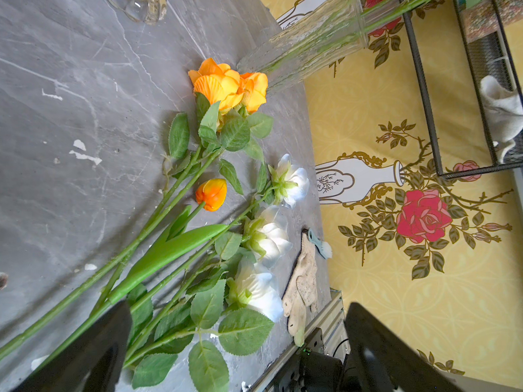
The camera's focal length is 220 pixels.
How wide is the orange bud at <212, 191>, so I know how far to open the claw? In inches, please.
Roughly 1.3 inches.
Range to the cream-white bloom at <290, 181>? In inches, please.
Its depth is about 15.9 inches.
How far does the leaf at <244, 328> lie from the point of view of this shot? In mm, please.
I'd estimate 231 millimeters.
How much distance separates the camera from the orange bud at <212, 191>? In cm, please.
That's 26.2 centimeters.
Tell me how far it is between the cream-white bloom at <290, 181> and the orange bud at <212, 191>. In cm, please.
Straight line: 19.4 centimeters.
